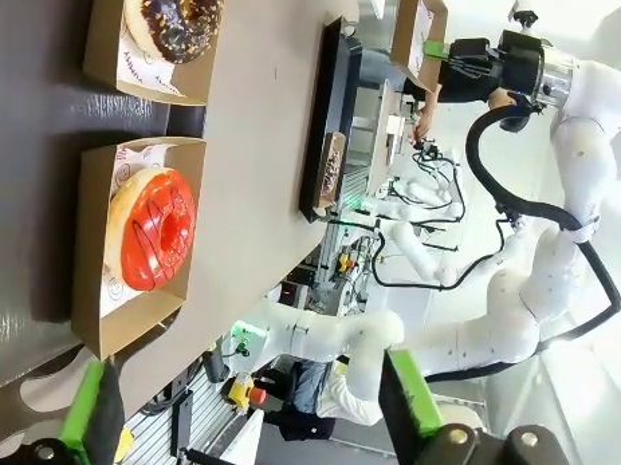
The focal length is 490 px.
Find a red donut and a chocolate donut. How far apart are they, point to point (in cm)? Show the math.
Red donut: pixel (152, 209), depth ≈ 32.6 cm
Chocolate donut: pixel (173, 8), depth ≈ 29.2 cm
Gap in the image plane ≈ 13.1 cm
Depth gap = 32.6 − 29.2 = 3.4 cm
Distance = √(gap in the image plane² + depth gap²) = √(13.1² + 3.4²) = 13.5 cm
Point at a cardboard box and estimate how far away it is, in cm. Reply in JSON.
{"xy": [191, 78], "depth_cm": 36.9}
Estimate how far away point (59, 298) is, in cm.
30.3
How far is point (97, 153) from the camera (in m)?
0.274
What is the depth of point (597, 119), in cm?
57.8
